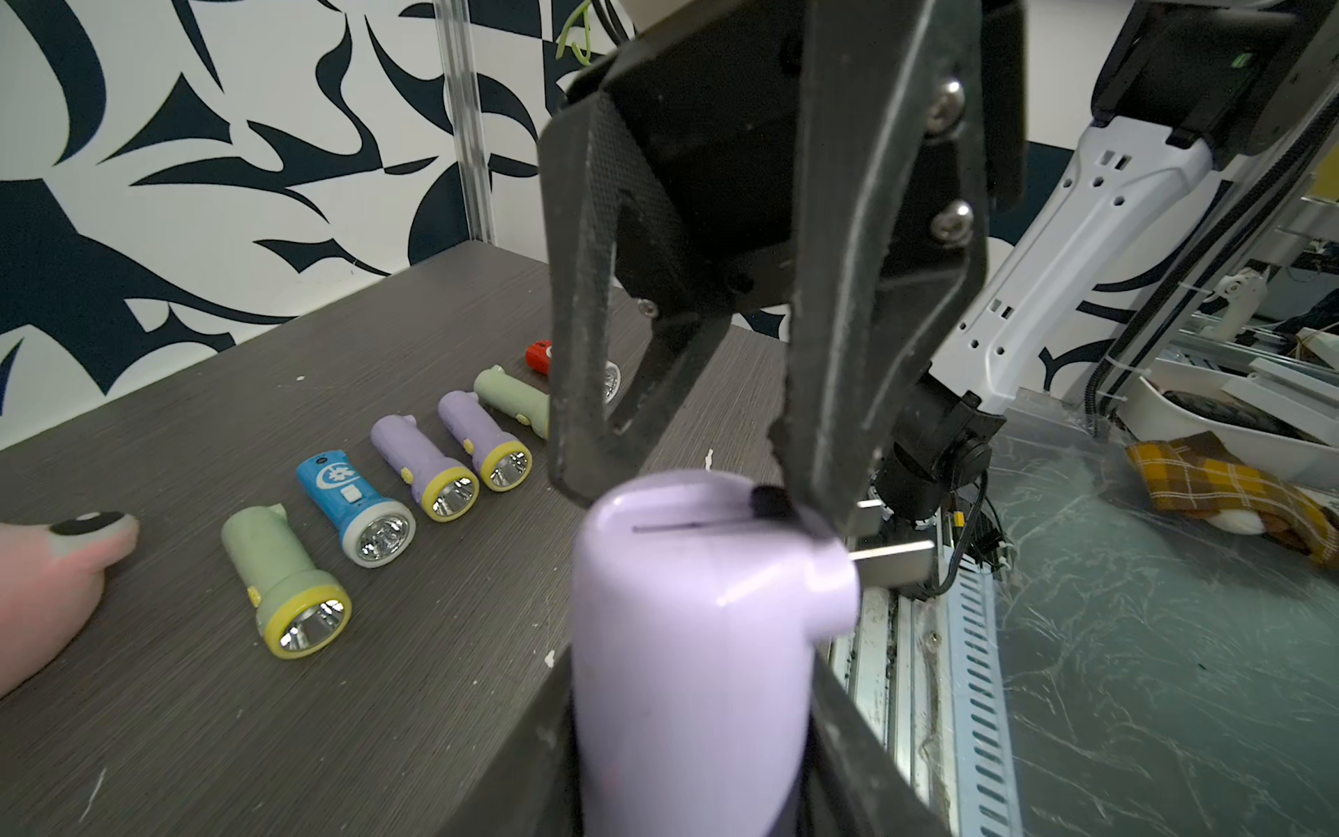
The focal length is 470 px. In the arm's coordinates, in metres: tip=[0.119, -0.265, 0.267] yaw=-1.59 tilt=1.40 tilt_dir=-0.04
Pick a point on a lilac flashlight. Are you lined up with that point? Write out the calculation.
Lilac flashlight: at (443, 483)
Going straight down, the gripper lands: below the image
Error right in the image ≈ -0.176 m
Error up in the image ≈ 0.229 m
Image right, in the arm's axes = (cos(yaw), sin(yaw)) = (cos(-1.59), sin(-1.59)) = (-0.019, -1.000)
Image up, in the arm's axes = (-sin(yaw), cos(yaw)) = (1.000, -0.019)
Move = error right · image right + error up · image up = -0.176 · (-0.019, -1.000) + 0.229 · (1.000, -0.019) = (0.232, 0.172) m
New position = tip + move = (0.119, -0.265) + (0.232, 0.172) = (0.351, -0.093) m
Length of the move = √(0.232² + 0.172²) = 0.289 m
Lined up (within 0.02 m)? 0.289 ≥ 0.02, so no
